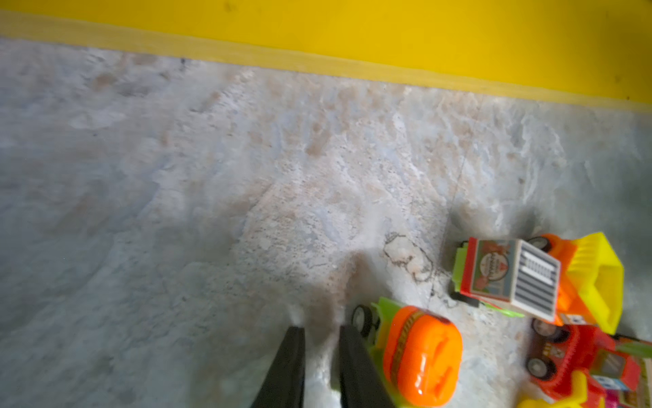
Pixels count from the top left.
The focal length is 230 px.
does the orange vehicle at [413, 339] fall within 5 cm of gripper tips yes
